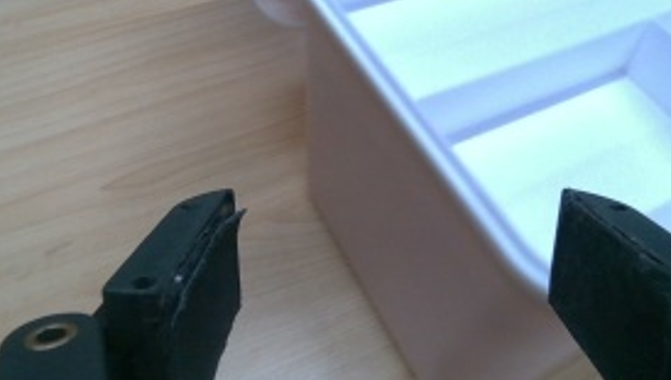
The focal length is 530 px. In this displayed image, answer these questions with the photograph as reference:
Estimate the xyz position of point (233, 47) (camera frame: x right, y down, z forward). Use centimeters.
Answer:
(-6.6, -9.3, 34.8)

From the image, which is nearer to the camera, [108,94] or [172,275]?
[172,275]

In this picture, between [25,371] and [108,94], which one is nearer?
[25,371]

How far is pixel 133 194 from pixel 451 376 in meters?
0.18

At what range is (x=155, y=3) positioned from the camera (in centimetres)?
36.7

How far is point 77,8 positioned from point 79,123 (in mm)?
104

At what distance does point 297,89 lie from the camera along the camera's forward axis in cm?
33.3

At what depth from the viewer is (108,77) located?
12.83 inches

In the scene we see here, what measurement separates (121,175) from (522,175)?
20.7 centimetres

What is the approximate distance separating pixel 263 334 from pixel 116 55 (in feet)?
0.68

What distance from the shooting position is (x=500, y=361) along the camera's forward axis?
0.18 metres

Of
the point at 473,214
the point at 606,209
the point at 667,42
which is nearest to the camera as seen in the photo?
the point at 606,209

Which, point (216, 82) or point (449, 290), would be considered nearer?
point (449, 290)

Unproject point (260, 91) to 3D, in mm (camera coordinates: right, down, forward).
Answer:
(-46, -60, 329)

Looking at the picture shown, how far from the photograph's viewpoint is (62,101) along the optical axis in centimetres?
31.2

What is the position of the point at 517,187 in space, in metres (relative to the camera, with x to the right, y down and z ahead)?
(0.063, -0.001, 0.182)

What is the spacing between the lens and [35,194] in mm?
275

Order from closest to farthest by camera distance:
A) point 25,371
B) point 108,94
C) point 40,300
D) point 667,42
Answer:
1. point 25,371
2. point 667,42
3. point 40,300
4. point 108,94

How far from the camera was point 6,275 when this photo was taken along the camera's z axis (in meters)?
0.25

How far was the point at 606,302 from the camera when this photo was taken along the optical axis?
0.265 feet

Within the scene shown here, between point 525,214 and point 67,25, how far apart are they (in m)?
0.32

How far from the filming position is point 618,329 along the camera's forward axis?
7.8 cm

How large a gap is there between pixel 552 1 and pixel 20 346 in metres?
0.23
